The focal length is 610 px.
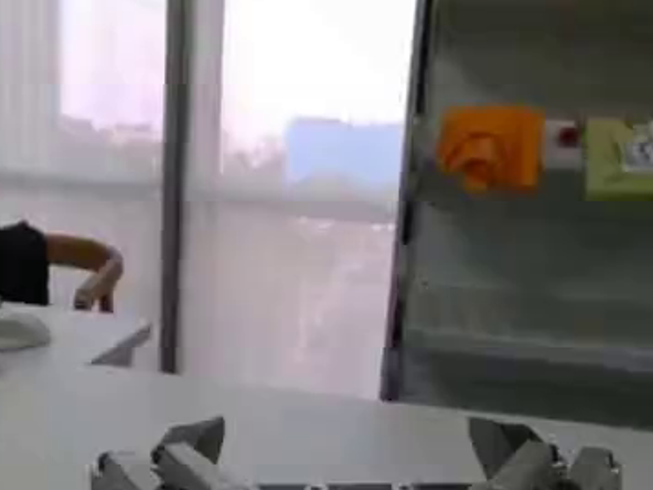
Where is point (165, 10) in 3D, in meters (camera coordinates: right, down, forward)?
(-0.476, -0.691, 1.807)

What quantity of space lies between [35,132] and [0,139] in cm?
12.8

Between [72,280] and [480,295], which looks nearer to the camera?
[480,295]

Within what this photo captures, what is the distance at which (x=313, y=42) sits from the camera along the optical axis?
1.733m

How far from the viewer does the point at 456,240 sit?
1.517m

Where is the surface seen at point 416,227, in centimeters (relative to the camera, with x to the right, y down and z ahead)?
(22.4, -4.2, 152.9)

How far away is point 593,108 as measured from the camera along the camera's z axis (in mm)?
1478

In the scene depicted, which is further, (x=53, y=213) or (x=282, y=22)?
(x=53, y=213)

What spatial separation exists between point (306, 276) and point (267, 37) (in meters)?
0.698

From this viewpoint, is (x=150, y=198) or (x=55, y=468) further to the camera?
(x=150, y=198)

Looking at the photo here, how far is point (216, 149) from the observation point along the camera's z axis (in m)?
1.815

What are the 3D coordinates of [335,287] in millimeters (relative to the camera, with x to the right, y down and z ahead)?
(26, 130, 1793)

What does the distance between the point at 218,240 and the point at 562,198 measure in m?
0.976

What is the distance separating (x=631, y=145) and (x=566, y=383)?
0.653m

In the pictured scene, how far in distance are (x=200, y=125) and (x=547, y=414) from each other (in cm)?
125.8

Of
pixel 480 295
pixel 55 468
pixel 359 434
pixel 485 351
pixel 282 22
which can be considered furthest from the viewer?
pixel 282 22

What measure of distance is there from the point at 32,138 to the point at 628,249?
175.8 cm

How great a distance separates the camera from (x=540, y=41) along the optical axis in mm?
1477

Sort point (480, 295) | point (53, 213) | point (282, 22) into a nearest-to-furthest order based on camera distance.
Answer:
point (480, 295) < point (282, 22) < point (53, 213)

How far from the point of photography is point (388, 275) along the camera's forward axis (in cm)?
175.4

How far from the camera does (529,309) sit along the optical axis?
136.5cm

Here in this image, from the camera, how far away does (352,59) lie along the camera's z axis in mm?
1717

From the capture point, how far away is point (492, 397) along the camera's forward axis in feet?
4.977
